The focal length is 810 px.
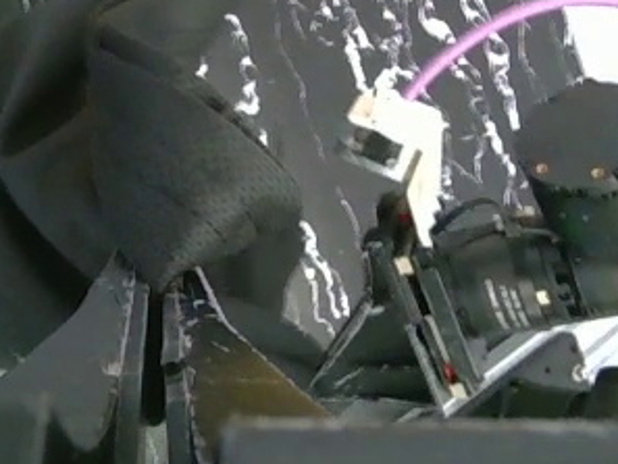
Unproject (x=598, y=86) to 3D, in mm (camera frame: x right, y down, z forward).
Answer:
(118, -61, 357)

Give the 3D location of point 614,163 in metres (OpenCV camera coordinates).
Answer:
(0.116, -0.027, 0.334)

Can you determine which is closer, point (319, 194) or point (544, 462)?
point (544, 462)

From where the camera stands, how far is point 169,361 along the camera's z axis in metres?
0.096

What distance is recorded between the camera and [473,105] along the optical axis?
71.3 centimetres

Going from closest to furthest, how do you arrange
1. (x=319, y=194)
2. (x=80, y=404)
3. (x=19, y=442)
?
(x=19, y=442)
(x=80, y=404)
(x=319, y=194)

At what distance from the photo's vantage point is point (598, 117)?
34.8cm

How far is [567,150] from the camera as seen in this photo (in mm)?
345

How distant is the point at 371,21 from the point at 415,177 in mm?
277

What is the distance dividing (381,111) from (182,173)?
28.6 centimetres

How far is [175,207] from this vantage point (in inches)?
5.35

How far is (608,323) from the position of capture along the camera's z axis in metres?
0.795

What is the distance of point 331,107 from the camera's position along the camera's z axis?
612 millimetres

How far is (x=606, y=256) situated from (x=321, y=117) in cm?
27.8

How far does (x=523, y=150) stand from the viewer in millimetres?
354

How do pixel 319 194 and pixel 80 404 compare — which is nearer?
pixel 80 404

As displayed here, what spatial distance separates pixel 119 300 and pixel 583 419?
1.878 ft

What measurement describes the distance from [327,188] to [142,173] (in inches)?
18.58

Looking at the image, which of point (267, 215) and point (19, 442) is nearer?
point (19, 442)

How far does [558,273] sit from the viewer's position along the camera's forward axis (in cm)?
39.1

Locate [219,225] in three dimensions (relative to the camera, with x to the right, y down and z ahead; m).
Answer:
(-0.016, -0.001, 0.139)

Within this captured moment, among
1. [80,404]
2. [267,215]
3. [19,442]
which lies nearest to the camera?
[19,442]

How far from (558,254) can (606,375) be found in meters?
0.278
